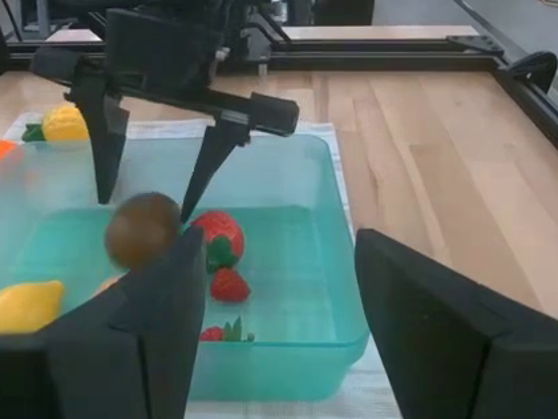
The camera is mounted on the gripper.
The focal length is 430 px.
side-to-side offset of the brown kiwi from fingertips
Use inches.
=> Left by 2.9 inches.
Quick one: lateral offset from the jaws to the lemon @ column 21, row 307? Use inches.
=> Left by 5.4 inches.
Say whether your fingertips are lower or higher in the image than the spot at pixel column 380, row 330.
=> Higher.
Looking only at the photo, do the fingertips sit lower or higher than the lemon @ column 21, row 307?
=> Higher.
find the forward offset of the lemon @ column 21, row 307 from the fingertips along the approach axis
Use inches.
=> 4.6 inches.
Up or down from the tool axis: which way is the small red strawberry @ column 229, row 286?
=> Down.
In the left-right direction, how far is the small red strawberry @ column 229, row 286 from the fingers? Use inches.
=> Left by 0.6 inches.
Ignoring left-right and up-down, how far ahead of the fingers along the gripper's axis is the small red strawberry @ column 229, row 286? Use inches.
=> 6.0 inches.
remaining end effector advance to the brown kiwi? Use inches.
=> 6.9 inches.
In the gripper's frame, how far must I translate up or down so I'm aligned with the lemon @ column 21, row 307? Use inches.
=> Down by 4.0 inches.
